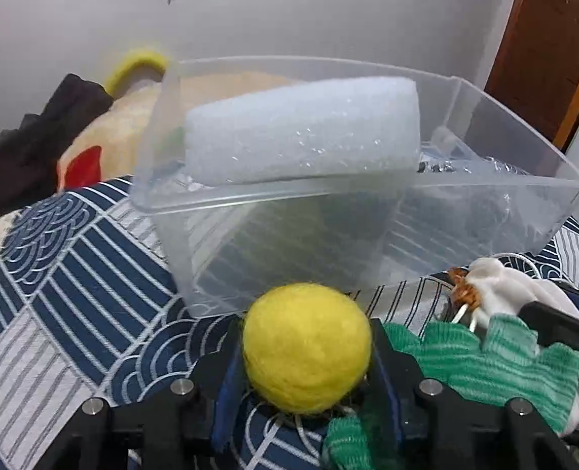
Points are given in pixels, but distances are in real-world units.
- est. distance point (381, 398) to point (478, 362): 38mm
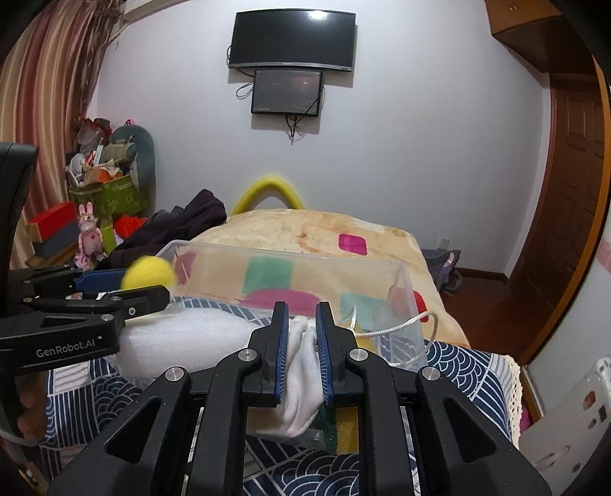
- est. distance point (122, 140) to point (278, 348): 1855mm
